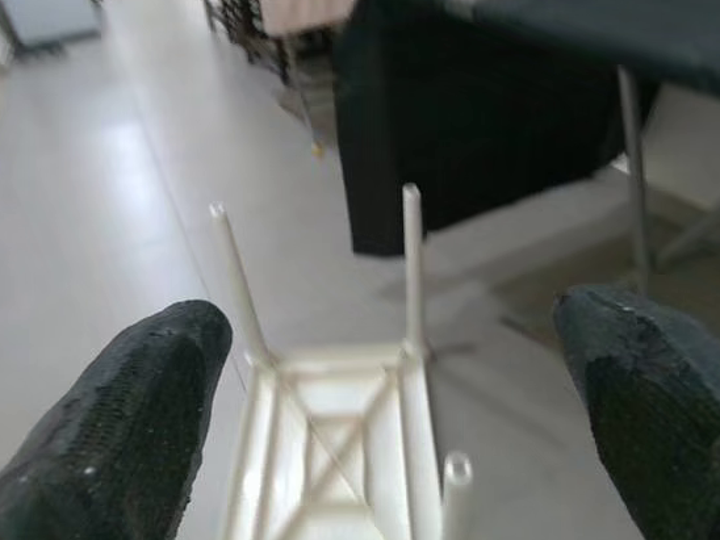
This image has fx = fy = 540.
pixel column 317, row 528 camera range	857mm
pixel column 390, row 54 camera range	882mm
pixel column 224, row 522 camera range	881mm
pixel column 653, row 53 camera range	431mm
pixel column 255, row 385 camera range	1083mm
pixel column 683, row 476 camera range	68mm
measured depth of pixel column 464, row 428	988mm
